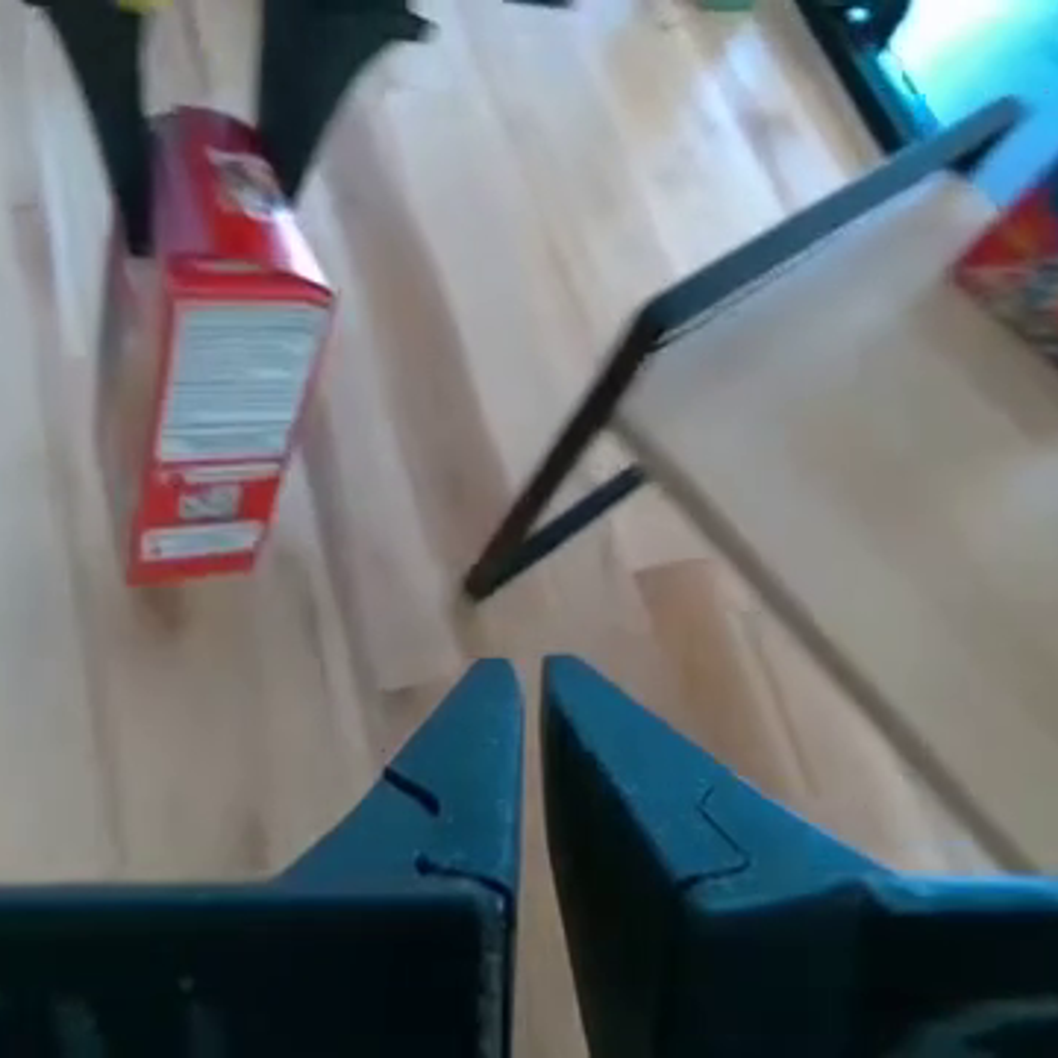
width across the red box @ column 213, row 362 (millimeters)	56
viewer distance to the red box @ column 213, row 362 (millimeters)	245
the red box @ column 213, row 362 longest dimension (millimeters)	135
